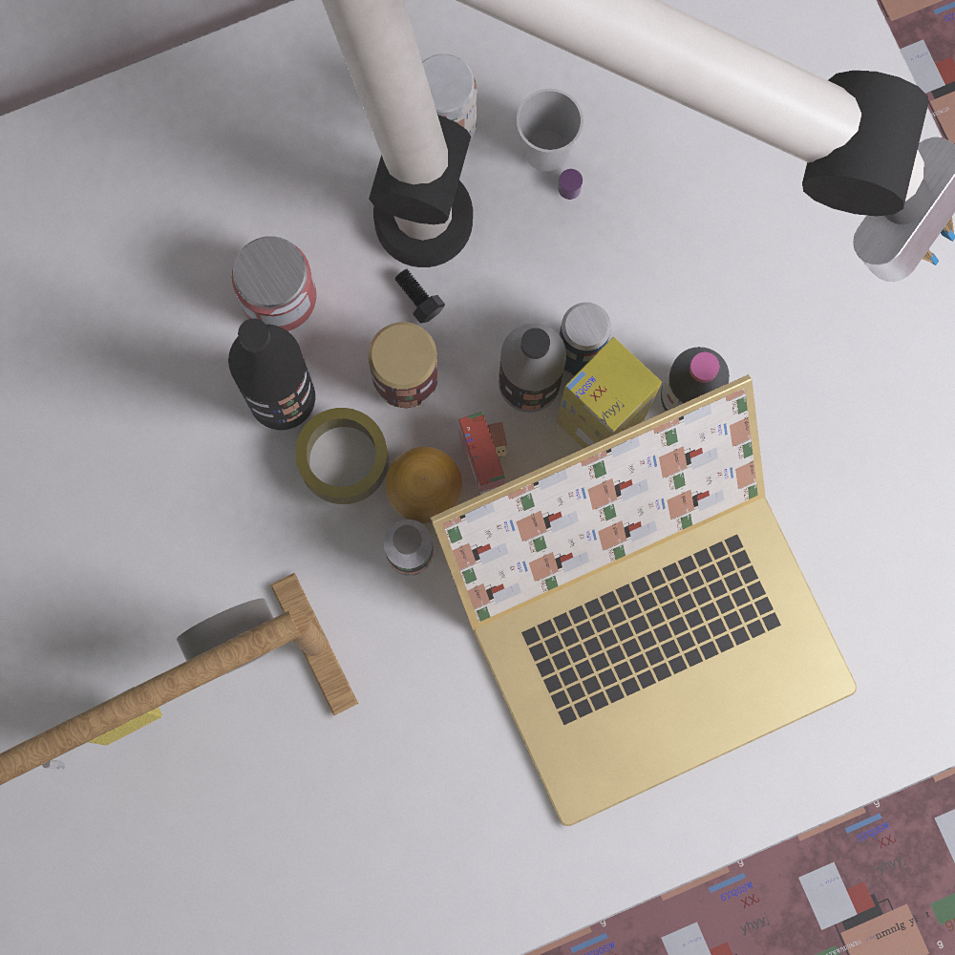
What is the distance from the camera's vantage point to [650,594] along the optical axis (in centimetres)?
215.8

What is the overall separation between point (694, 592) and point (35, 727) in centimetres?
73.6

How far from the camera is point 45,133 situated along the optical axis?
2255 millimetres

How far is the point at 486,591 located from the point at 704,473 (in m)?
0.265

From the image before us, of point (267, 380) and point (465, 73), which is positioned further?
point (465, 73)

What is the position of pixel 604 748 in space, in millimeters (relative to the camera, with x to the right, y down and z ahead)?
(138, 294, 2131)

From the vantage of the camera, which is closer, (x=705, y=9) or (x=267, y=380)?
(x=267, y=380)

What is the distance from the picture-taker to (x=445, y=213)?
203.1cm

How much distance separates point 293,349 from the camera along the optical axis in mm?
2009

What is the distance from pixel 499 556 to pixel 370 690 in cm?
22.5

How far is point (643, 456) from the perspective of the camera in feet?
6.656

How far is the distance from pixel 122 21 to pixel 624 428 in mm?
744

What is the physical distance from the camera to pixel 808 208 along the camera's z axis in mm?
2246

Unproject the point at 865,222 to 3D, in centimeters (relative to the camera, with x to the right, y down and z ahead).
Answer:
(34.9, -23.0, 176.7)

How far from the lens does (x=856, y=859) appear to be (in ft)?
8.967

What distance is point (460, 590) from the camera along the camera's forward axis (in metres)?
2.085
